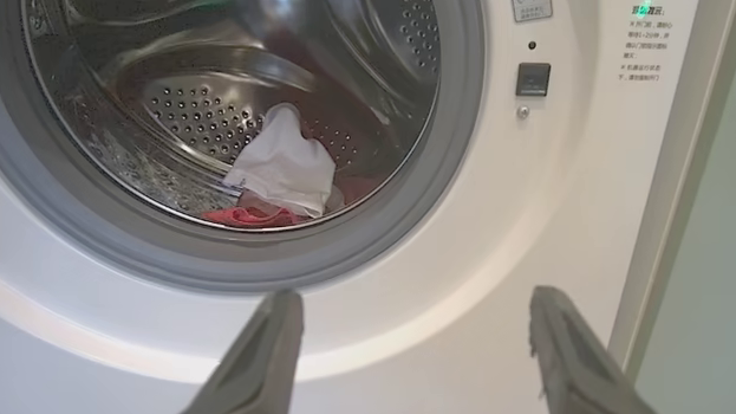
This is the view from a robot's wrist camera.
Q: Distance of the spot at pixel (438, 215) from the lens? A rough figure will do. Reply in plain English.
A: It's about 43 cm away.
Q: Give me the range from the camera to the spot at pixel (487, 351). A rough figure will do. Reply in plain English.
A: Approximately 47 cm.
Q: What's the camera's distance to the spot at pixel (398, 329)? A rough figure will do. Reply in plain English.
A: Looks like 48 cm.
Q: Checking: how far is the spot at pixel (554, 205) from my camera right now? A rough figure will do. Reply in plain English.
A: Somewhere near 41 cm.
